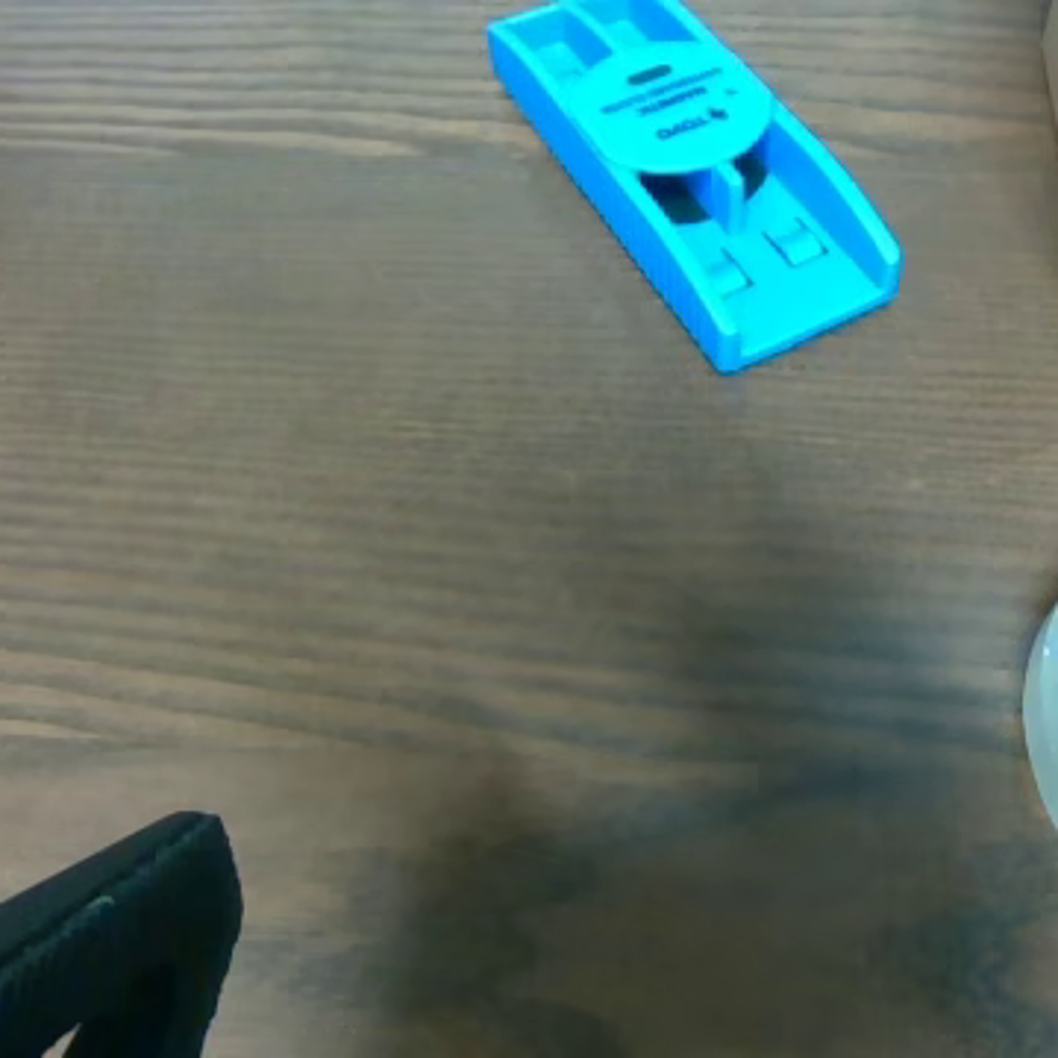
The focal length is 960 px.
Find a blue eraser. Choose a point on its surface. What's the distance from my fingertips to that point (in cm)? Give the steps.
Where the fingertips would meet: at (661, 868), depth ≈ 9.5 cm
Blue eraser: at (739, 216), depth ≈ 24.3 cm
Ahead = object depth − fingertip depth = 24.3 − 9.5 = 14.8 cm
Right of the fingertips ≈ 1.8 cm
Down from the fingertips ≈ -11.4 cm
Straight-line distance = √(ahead² + right² + down²) = √(14.8² + 1.8² + (-11.4)²) = 18.8 cm
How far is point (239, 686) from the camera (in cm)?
19.7
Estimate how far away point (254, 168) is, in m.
0.28
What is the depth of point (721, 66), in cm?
25.4
